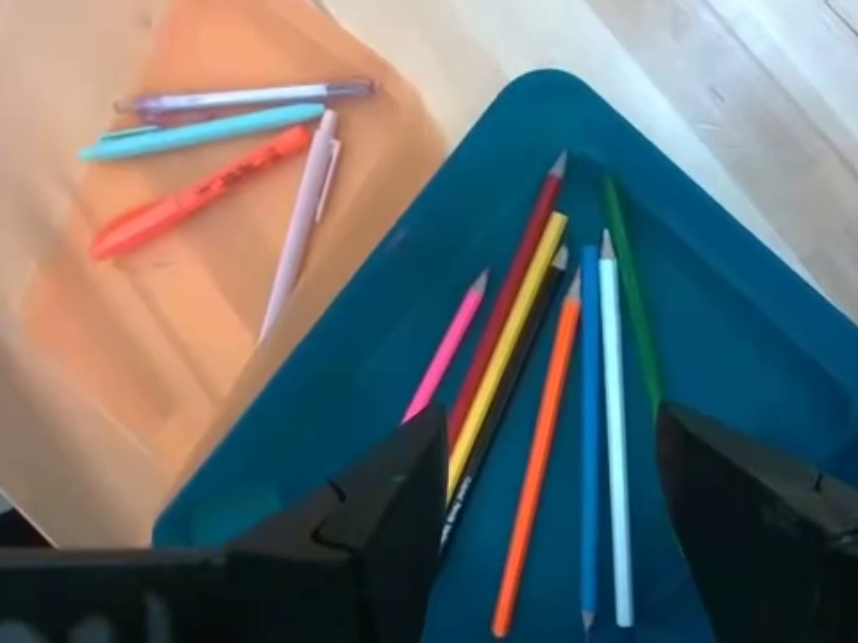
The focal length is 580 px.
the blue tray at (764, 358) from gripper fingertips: 6.4 in
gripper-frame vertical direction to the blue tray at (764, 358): down
